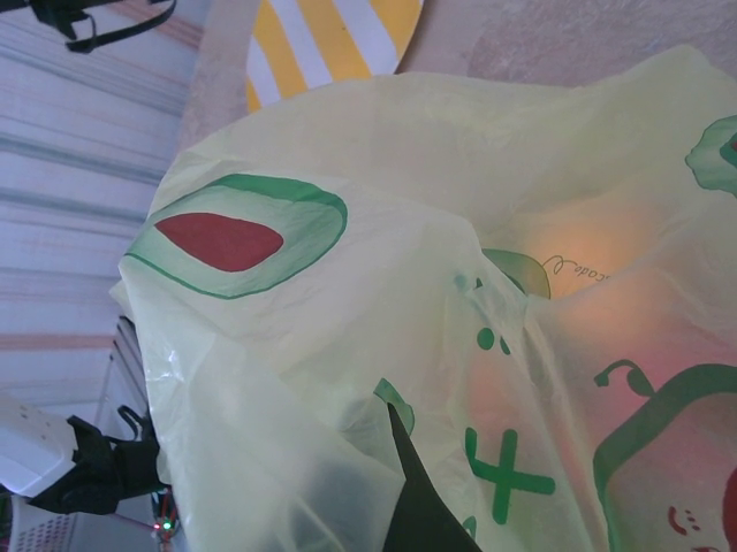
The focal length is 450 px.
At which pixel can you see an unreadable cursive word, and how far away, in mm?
(576, 267), 227 mm

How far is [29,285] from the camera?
67.0 cm

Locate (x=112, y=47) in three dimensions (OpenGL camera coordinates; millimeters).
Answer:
(-348, 310, -616)

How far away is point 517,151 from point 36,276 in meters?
0.72

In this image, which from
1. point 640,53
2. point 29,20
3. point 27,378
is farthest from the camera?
point 27,378

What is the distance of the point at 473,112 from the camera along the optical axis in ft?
0.86

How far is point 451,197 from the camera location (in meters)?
0.26

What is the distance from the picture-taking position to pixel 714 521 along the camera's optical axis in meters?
0.18

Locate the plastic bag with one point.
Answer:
[346,345]

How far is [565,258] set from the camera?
0.758ft

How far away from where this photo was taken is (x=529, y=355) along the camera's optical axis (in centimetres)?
22.1

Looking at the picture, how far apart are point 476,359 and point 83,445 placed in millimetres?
455

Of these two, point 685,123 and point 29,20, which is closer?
point 685,123

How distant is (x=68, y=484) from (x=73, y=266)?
0.36 meters

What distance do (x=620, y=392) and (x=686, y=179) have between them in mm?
100

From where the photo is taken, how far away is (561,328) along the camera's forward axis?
21.8 centimetres

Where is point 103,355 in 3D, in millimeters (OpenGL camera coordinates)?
(-456, -144, -781)

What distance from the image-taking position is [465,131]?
260 millimetres

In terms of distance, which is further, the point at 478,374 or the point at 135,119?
the point at 135,119
